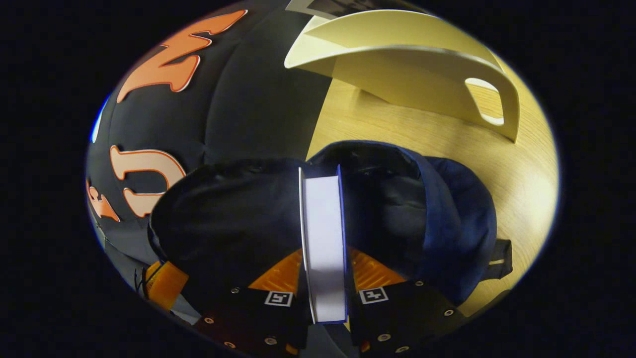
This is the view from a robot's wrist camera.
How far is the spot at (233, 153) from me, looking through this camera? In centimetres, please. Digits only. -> 38.7
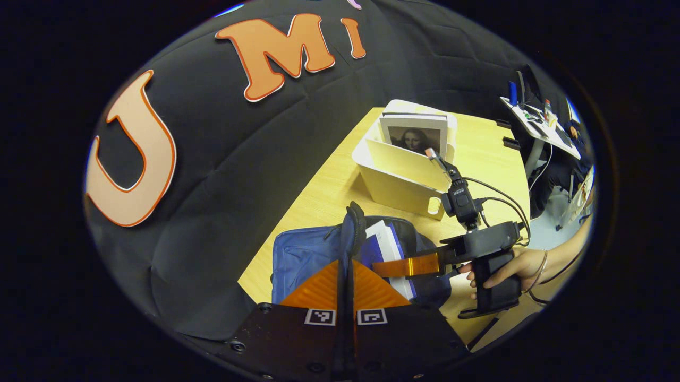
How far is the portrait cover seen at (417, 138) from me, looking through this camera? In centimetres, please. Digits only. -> 36.8
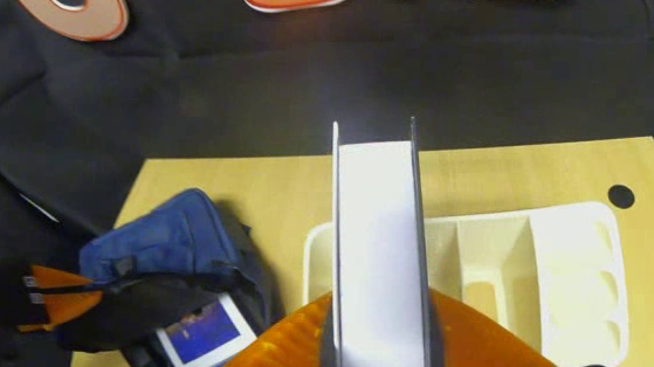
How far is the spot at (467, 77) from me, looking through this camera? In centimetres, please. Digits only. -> 43.2
